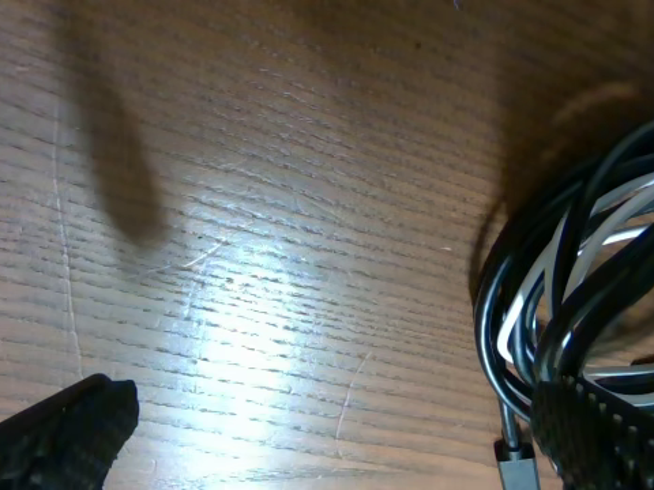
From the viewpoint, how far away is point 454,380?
15.7 cm

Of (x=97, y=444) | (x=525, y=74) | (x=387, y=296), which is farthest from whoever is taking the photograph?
(x=387, y=296)

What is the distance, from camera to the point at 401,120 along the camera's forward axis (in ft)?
0.368

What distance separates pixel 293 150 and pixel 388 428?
110mm

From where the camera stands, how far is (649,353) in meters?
0.164

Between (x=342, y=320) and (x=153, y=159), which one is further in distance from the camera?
(x=342, y=320)

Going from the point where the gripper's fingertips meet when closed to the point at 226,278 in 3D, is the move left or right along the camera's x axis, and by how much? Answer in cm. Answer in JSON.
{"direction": "left", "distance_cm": 3.0}

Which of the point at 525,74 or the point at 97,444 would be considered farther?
the point at 525,74

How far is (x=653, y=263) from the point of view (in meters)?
0.093

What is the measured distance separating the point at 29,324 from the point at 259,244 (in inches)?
2.70

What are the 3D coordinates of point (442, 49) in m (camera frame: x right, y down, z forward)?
(0.028, -0.047, 0.106)

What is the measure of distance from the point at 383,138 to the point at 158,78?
2.17 inches

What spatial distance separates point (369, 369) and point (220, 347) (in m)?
0.050

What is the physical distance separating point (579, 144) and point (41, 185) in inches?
5.56

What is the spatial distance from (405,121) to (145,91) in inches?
2.46

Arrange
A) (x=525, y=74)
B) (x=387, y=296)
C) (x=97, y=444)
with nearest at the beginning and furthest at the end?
(x=97, y=444) → (x=525, y=74) → (x=387, y=296)

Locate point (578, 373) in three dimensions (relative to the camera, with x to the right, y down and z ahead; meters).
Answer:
(0.060, 0.031, 0.104)

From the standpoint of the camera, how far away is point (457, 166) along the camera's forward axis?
120 mm

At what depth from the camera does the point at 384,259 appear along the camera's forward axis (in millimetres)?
130

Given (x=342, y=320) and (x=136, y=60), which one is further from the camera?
(x=342, y=320)

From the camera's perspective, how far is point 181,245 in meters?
0.120

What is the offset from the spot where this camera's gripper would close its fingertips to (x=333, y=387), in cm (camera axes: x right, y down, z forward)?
(0.1, 1.5, 5.5)

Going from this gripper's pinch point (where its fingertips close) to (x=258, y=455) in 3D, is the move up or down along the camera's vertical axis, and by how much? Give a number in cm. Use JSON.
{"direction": "down", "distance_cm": 4.3}

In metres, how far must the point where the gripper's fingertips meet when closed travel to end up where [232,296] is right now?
0.048

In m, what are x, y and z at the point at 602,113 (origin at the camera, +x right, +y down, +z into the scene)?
(0.075, -0.036, 0.118)

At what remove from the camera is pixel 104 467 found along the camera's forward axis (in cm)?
9.2

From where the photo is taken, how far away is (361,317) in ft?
0.456
